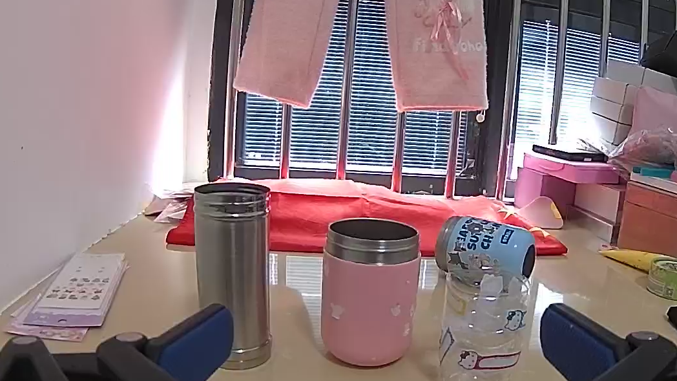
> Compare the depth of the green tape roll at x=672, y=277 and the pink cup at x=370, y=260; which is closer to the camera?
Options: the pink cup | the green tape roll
the pink cup
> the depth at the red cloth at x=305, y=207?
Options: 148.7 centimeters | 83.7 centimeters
83.7 centimeters
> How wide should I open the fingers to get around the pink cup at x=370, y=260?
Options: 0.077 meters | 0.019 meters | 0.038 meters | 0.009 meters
0.077 meters
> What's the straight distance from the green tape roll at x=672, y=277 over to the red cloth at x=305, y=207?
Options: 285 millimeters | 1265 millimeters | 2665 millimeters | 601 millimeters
601 millimeters
